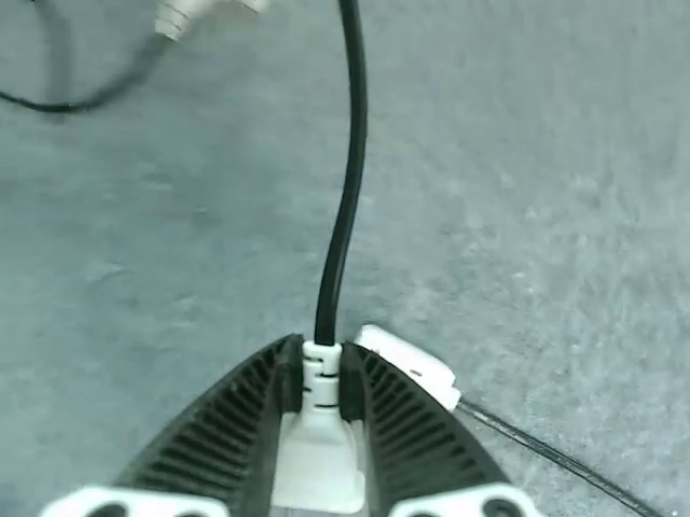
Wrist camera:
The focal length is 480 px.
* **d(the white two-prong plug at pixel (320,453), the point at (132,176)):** 8 inches
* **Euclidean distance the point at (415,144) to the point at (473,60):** 2 inches
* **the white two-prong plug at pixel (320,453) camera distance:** 5 inches
